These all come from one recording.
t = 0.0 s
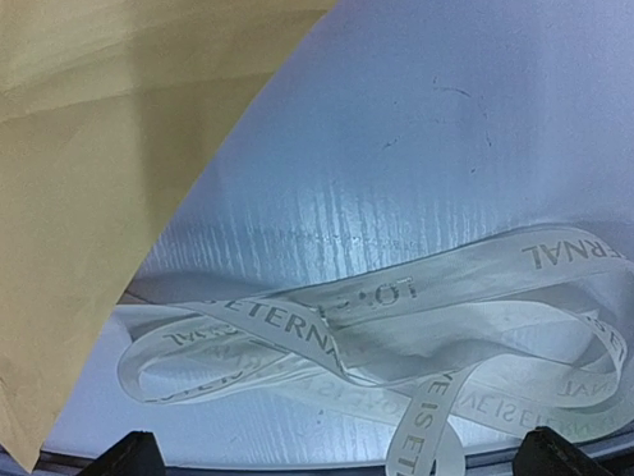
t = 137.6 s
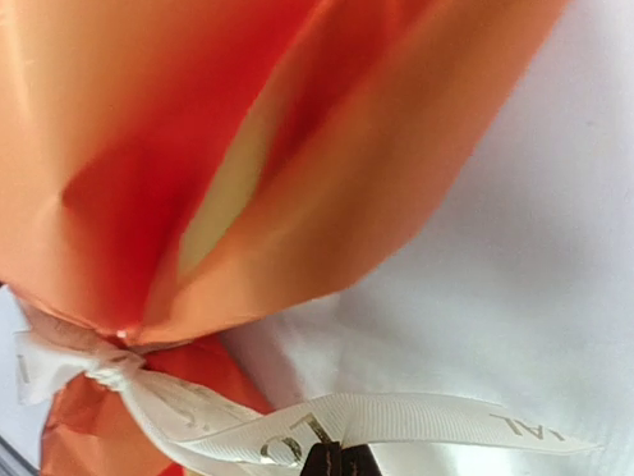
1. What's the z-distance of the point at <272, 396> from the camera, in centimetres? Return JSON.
{"answer_cm": 15.6}
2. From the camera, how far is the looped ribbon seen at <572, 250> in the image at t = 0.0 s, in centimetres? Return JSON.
{"answer_cm": 15.6}
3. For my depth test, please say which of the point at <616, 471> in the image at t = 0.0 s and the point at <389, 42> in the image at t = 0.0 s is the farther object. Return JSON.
{"answer": "point at <616, 471> in the image at t = 0.0 s"}
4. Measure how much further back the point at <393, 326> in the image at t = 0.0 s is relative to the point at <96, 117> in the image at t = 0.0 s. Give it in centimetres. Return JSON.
{"answer_cm": 2.9}
